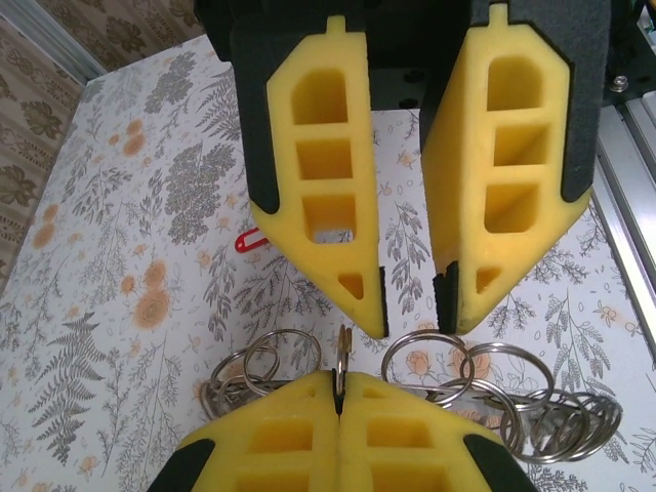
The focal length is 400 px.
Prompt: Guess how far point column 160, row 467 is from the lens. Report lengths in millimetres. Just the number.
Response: 345

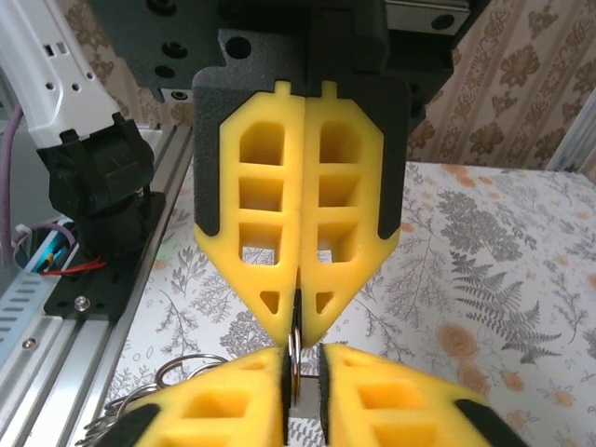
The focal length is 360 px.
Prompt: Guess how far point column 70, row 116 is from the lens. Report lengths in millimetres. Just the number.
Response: 297

